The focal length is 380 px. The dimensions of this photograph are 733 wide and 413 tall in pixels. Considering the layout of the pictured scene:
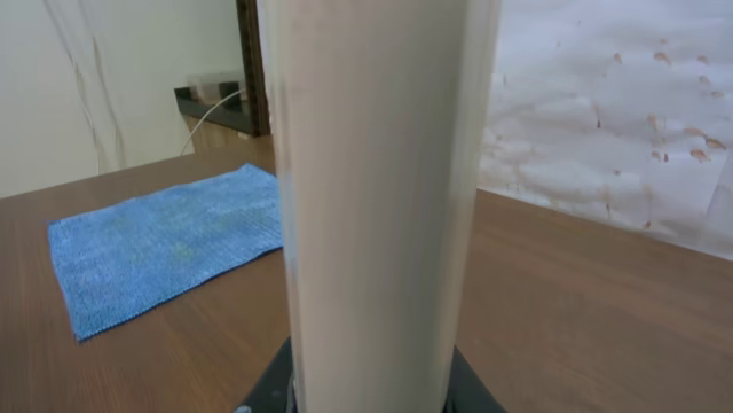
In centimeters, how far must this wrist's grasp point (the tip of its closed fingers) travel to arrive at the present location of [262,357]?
21.7

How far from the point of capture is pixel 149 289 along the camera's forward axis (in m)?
0.366

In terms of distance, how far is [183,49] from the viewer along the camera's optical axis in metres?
1.479

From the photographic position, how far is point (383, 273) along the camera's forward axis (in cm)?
5.5

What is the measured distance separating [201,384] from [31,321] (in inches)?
7.80

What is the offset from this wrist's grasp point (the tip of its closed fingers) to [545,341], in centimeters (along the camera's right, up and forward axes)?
(13.7, -7.0, 18.2)

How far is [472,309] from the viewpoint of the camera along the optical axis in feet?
1.045

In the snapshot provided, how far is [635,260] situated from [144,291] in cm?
47.9

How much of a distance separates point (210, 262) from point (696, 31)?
51.6cm

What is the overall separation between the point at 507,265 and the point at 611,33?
0.849 feet

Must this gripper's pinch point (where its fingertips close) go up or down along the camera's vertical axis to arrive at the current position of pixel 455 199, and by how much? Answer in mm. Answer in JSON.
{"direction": "up", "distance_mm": 32}

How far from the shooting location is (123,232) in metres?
0.476

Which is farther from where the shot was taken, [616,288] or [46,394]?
[616,288]

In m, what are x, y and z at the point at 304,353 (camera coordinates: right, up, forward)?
(-0.011, -0.025, 0.065)

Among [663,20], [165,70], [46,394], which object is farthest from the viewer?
[165,70]

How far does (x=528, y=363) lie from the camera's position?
0.870ft

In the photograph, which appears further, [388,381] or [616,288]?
[616,288]

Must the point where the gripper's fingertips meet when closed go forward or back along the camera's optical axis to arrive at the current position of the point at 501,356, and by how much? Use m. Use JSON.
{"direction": "forward", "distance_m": 0.172}

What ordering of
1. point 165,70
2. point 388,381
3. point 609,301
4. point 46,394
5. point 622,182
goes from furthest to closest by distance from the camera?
1. point 165,70
2. point 622,182
3. point 609,301
4. point 46,394
5. point 388,381

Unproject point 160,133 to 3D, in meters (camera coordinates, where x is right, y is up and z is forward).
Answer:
(-0.811, 0.298, 1.488)

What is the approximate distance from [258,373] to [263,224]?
0.771 ft

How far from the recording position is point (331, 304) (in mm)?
58

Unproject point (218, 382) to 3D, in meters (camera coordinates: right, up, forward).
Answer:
(-0.104, -0.124, 0.265)

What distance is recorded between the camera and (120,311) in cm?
33.8

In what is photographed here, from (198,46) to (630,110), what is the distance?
1.576 meters

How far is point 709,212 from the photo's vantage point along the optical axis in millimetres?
361
